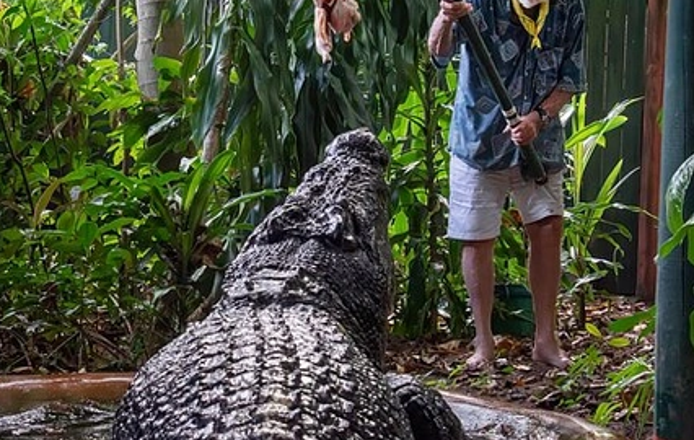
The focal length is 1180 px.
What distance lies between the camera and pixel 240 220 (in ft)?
16.6

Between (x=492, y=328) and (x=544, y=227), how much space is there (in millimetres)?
1013

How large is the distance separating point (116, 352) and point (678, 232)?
294 cm

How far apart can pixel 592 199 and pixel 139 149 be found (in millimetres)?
3355

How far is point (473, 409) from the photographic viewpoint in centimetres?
377

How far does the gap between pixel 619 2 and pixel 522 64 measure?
355cm

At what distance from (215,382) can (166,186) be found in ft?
9.67

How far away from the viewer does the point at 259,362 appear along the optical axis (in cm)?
248

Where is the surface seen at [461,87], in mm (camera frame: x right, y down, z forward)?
(479, -554, 4923)

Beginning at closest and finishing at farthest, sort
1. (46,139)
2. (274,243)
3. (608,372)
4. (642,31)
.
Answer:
1. (274,243)
2. (608,372)
3. (46,139)
4. (642,31)

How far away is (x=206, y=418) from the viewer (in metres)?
2.31

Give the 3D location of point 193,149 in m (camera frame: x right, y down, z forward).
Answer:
(-0.80, -0.37, 6.15)

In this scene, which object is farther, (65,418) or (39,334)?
(39,334)

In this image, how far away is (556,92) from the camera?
188 inches

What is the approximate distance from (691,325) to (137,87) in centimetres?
417

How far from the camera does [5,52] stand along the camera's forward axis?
220 inches

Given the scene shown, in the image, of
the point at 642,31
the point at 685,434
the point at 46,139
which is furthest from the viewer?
the point at 642,31

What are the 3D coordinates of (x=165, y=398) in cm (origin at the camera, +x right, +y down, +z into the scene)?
(-39, 39, 254)

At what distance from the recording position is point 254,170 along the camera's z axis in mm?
5259

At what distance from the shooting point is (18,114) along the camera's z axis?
18.4 feet

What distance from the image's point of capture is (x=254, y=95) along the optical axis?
4.90 m

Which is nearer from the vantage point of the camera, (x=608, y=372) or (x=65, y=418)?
(x=65, y=418)

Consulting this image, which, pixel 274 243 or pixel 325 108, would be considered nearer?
pixel 274 243
